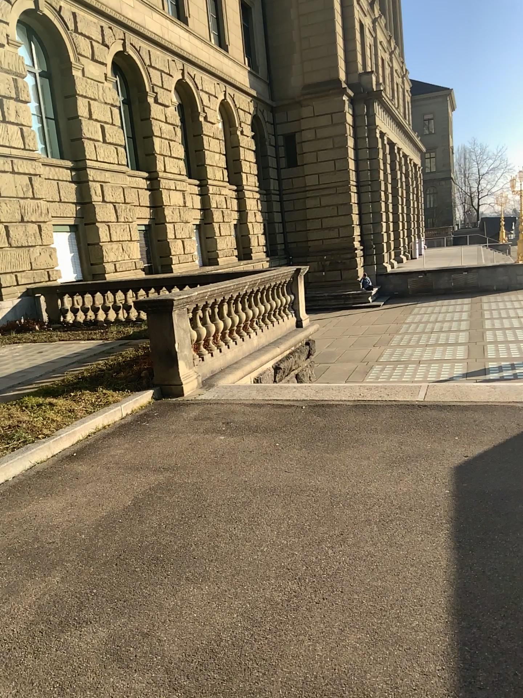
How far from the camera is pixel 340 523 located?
3.12 m

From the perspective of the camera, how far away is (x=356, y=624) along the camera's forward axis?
2285mm

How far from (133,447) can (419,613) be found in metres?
3.04

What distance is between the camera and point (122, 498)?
3.70 meters

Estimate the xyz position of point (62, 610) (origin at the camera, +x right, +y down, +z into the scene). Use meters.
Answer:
(-0.87, 1.18, 2.54)

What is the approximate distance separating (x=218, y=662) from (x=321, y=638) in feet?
1.33

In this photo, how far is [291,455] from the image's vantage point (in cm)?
421

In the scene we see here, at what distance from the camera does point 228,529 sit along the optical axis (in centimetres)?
317

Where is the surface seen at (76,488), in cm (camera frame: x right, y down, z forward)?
(-126, 100, 396)

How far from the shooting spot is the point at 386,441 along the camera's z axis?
4.27 meters

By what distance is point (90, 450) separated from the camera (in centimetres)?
493

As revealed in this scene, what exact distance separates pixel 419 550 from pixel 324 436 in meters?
1.80

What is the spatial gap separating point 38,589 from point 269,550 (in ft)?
3.65

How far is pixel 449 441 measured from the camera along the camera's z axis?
13.5ft

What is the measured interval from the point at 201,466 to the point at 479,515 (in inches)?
76.1

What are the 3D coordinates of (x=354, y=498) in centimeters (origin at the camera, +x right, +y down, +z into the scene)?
(55, 93, 340)

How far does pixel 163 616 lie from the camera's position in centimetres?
243
